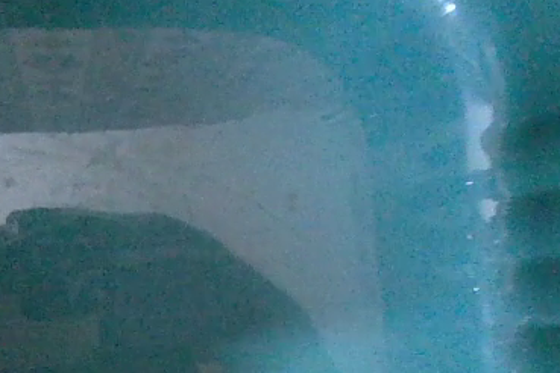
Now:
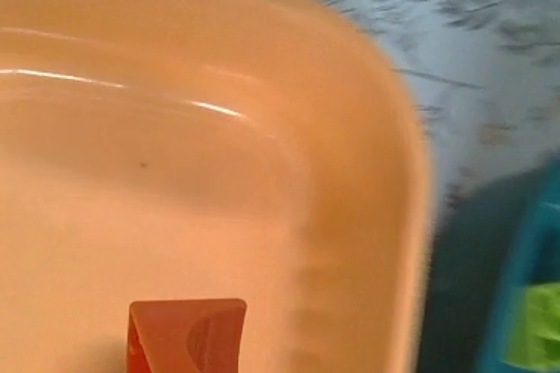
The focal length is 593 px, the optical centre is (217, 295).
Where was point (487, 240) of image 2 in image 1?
out of view
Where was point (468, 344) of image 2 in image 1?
out of view
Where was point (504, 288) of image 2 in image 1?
out of view
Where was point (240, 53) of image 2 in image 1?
out of view
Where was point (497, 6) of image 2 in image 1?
out of view
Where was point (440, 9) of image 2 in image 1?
out of view
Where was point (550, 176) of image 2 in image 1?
out of view
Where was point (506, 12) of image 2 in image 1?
out of view
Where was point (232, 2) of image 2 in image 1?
out of view
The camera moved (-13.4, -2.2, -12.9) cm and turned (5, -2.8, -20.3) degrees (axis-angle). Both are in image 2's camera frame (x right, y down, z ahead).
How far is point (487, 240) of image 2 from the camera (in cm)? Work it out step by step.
In image 1: out of view, so can't triangulate
Depth by eye ≈ 19.1 cm
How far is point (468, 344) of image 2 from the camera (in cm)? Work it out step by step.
In image 1: out of view, so can't triangulate
Depth by eye ≈ 18.3 cm
